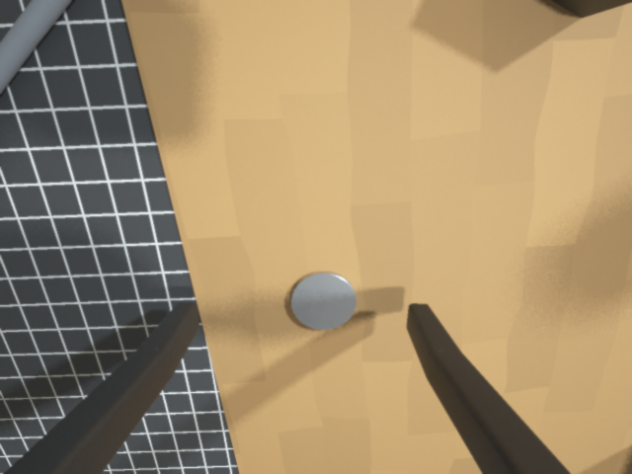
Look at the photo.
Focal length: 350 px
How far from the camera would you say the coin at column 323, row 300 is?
4.4 inches

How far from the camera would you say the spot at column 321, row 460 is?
5.5 inches

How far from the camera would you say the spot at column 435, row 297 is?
4.5 inches

